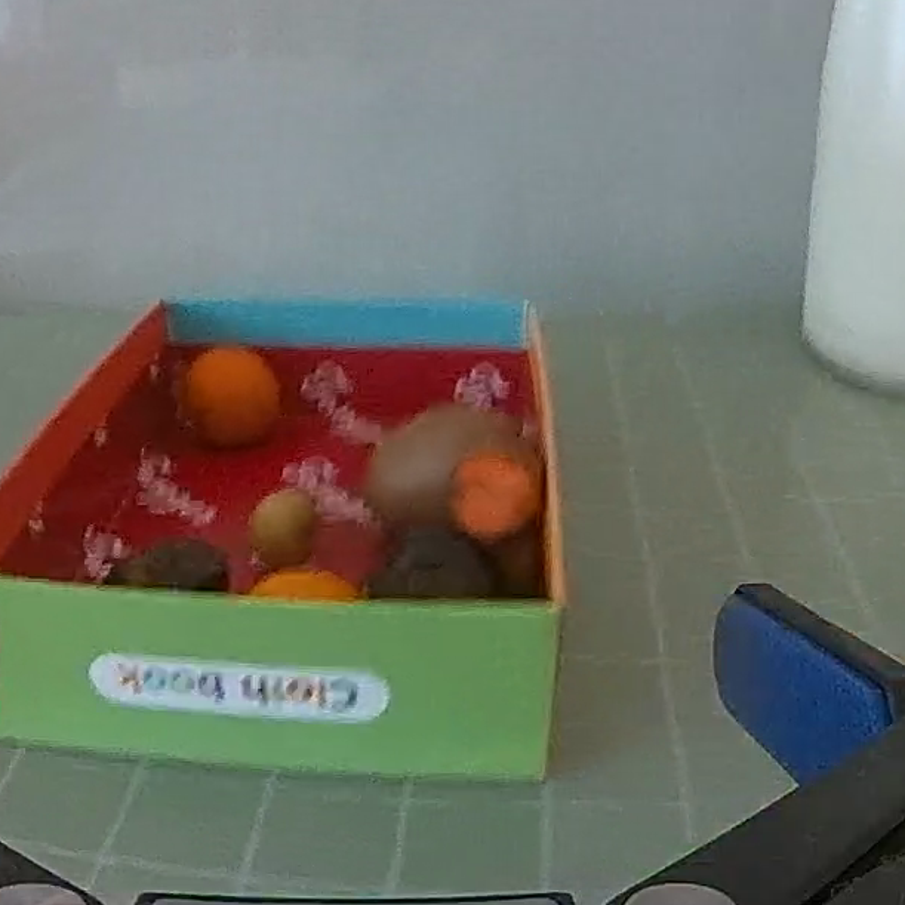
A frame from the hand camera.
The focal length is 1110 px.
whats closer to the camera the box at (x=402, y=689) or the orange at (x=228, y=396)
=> box
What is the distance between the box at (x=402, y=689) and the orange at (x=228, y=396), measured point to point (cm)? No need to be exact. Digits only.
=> 21
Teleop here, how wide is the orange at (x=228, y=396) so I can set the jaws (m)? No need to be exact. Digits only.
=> 0.04
